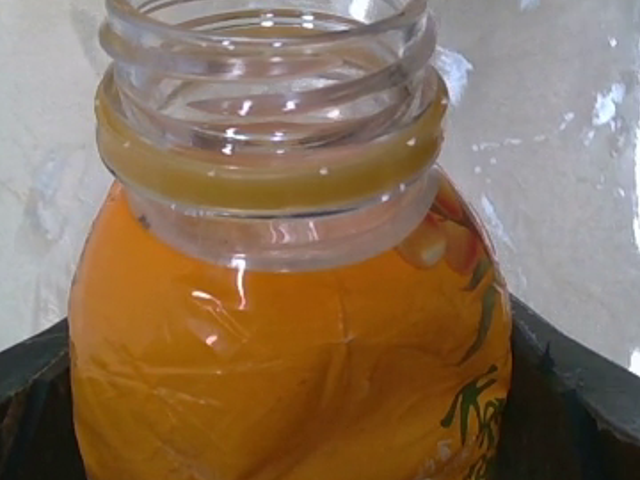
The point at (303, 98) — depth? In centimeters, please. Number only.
6.6

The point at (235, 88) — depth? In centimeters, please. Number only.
6.6

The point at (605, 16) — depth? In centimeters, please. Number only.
29.5

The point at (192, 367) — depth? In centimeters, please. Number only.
7.4

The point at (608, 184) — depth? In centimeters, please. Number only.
29.7

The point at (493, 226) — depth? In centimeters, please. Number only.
30.8

